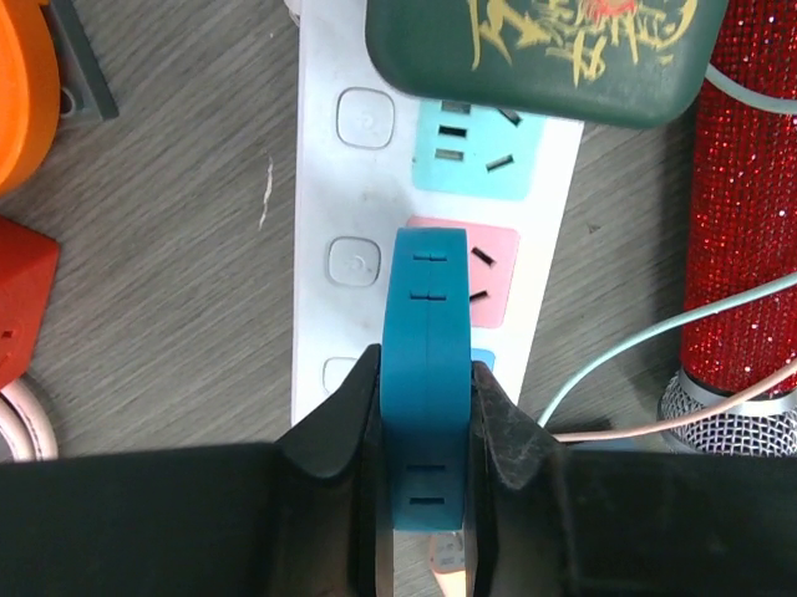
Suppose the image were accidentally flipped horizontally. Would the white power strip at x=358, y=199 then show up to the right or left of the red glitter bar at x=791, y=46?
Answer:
right
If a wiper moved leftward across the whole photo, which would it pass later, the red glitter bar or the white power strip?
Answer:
the white power strip
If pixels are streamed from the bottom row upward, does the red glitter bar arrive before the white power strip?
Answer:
no
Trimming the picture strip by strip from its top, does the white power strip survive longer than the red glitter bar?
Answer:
yes
